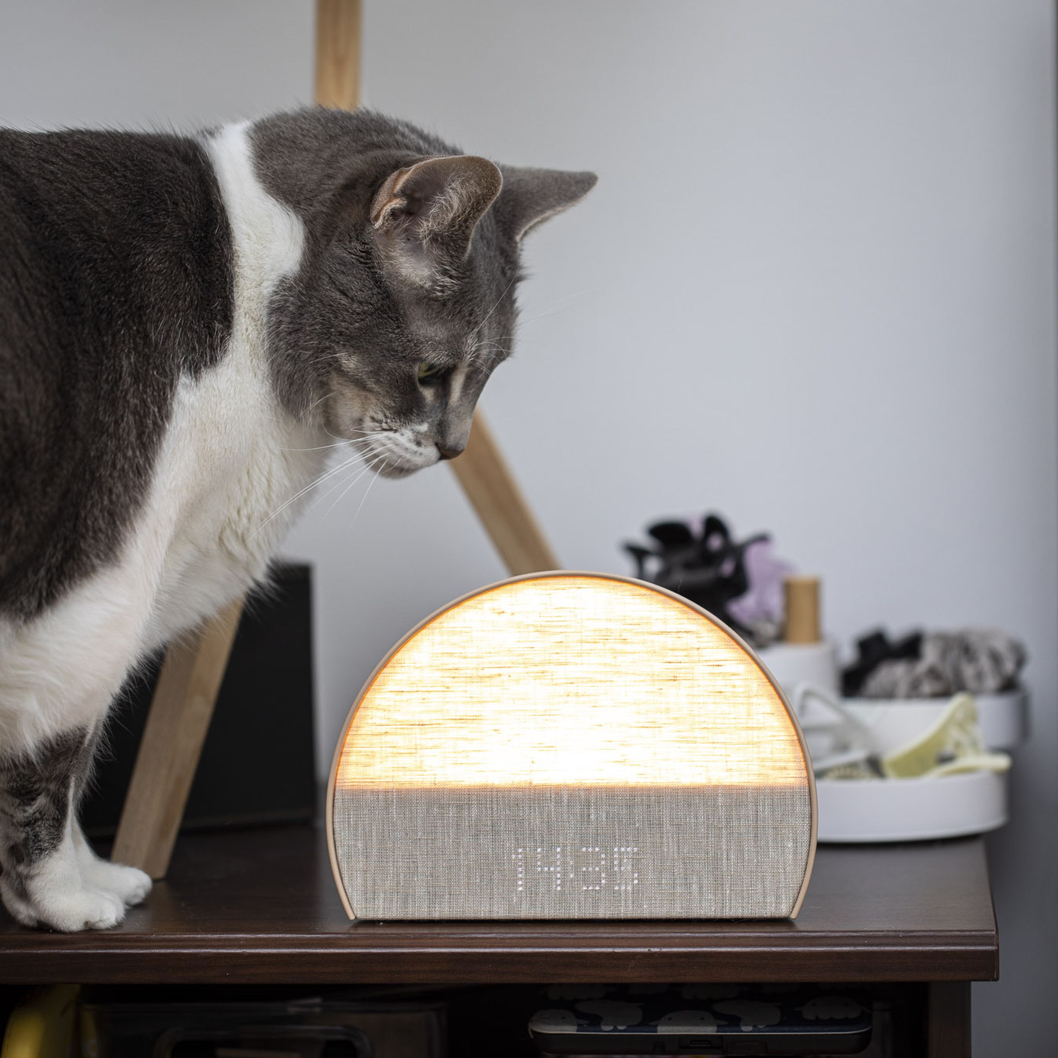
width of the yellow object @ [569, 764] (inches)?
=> Something like 7.1 inches.
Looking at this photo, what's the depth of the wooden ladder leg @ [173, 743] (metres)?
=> Around 0.763 metres.
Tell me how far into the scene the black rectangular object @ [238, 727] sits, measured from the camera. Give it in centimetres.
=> Estimated at 87.3 centimetres.
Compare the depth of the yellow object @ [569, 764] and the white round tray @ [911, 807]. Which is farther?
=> It would be the white round tray.
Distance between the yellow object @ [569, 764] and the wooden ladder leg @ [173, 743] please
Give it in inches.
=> Approximately 7.9 inches.
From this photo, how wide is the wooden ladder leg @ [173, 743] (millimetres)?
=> Around 26 millimetres across.
